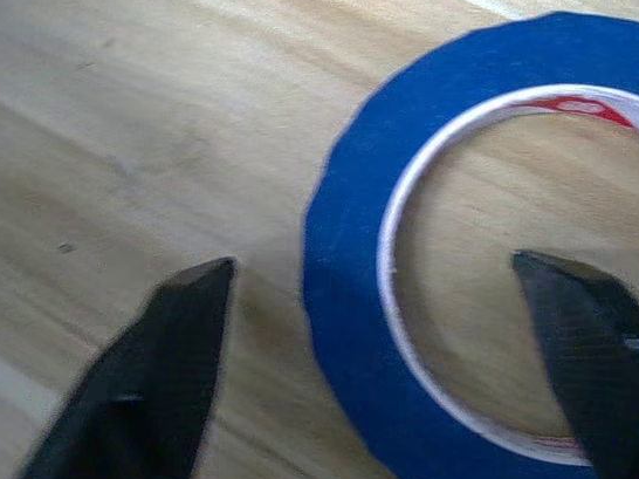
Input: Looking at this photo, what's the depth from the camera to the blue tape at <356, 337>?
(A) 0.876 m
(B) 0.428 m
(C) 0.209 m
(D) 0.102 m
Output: D
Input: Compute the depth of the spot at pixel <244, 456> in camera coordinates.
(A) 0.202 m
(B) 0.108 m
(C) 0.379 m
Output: B
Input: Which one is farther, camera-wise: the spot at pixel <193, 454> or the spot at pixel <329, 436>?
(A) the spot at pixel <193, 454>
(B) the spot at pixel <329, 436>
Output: B
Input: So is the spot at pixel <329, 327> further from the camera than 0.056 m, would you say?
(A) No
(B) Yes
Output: B
